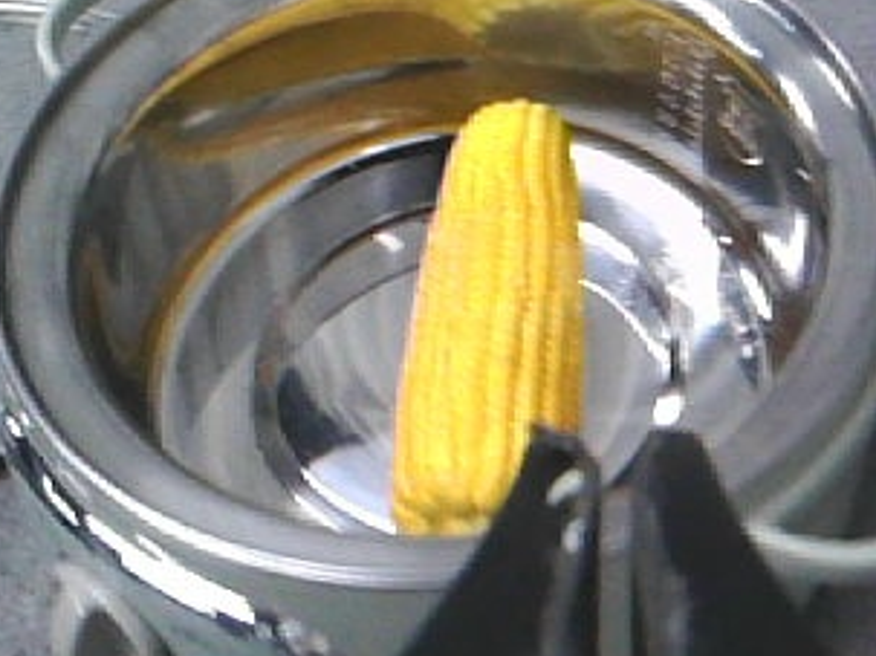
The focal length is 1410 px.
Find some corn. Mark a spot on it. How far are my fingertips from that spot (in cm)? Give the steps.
Where the fingertips would meet: at (621, 533), depth ≈ 11.7 cm
Corn: at (495, 325), depth ≈ 38.5 cm
Ahead = object depth − fingertip depth = 38.5 − 11.7 = 26.8 cm
Right of the fingertips ≈ -3.3 cm
Down from the fingertips ≈ 1.6 cm
Total distance = √(ahead² + right² + down²) = √(26.8² + (-3.3)² + 1.6²) = 27.0 cm
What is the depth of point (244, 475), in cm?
41.5
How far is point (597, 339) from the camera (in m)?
0.455
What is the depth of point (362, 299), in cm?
47.0
